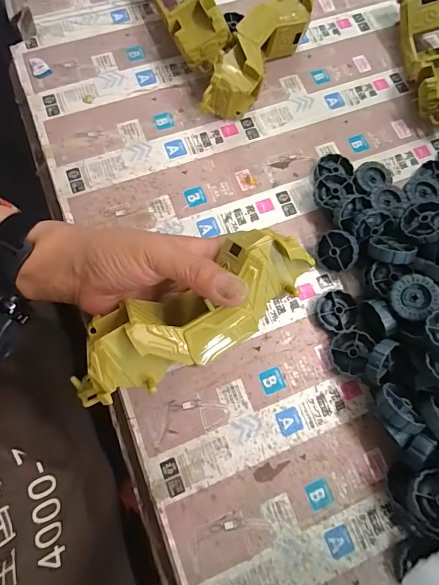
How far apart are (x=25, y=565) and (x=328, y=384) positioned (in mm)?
257

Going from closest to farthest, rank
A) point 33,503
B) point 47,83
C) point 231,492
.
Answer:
point 33,503 → point 231,492 → point 47,83

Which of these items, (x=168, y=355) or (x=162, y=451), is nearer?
(x=168, y=355)

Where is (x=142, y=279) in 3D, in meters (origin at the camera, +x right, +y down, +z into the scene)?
(-0.050, -0.009, 0.252)

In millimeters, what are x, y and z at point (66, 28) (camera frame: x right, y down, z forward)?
(-178, -309, 431)

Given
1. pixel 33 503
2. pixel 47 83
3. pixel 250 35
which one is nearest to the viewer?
pixel 33 503

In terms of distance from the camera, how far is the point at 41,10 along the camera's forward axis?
0.436 metres

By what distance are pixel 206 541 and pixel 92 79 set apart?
0.459 m

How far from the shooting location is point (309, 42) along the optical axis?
44.1 centimetres

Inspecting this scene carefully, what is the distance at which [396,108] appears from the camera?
42.4 cm

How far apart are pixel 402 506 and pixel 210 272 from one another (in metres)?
0.237

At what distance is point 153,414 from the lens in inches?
13.08

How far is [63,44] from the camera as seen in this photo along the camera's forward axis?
1.395 feet

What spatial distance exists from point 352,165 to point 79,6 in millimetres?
375

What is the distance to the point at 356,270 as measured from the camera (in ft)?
1.231

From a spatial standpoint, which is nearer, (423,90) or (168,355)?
(168,355)

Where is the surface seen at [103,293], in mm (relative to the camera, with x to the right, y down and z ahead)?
(-80, 0, 268)

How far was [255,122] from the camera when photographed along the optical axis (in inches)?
16.22

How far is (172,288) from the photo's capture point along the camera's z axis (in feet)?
0.952

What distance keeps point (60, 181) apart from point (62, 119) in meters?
0.075

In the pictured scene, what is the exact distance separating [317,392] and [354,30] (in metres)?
0.432

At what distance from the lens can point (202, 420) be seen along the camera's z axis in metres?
0.334
